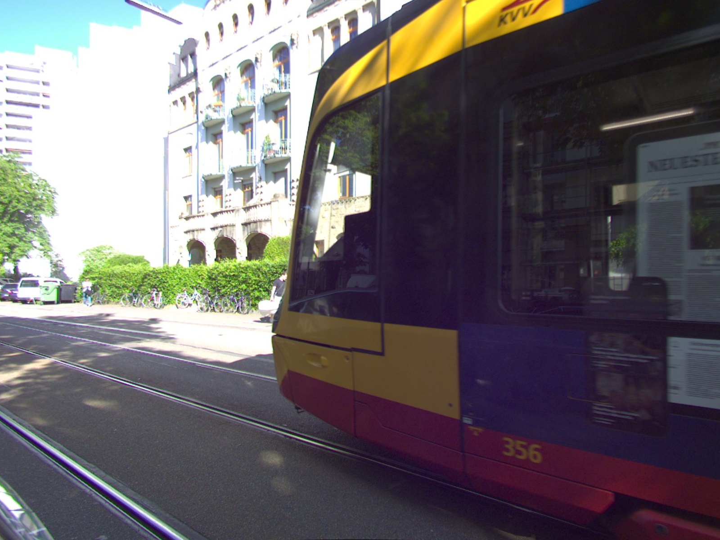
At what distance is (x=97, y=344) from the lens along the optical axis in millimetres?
10638

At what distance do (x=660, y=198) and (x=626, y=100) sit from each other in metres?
0.45

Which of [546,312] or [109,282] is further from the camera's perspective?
[109,282]

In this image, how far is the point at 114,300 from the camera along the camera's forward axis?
25500 mm

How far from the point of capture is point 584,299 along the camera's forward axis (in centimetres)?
217

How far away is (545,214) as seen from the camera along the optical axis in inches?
89.3

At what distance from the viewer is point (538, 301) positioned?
234cm

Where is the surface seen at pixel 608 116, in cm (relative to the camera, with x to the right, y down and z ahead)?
(116, -69, 209)

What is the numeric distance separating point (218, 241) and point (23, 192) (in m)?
25.2

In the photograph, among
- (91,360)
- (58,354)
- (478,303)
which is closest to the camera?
(478,303)

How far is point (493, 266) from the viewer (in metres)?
2.52

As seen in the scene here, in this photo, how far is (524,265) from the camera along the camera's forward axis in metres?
2.35

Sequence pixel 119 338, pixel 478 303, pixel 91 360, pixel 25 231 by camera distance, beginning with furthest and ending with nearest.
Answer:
pixel 25 231
pixel 119 338
pixel 91 360
pixel 478 303

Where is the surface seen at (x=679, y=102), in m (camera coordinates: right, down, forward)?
(1.39, -0.71, 1.96)

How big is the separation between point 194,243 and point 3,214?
21.8 meters

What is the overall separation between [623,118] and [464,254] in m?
1.04

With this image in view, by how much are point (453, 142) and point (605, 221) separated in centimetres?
113

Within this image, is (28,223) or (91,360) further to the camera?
(28,223)

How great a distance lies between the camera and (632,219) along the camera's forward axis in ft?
6.56

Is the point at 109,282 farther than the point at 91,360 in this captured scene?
Yes

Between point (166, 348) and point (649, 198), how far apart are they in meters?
9.78

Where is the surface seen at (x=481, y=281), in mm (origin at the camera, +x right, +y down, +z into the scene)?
(730, 66, 2713)

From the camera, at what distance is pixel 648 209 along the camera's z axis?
198 cm
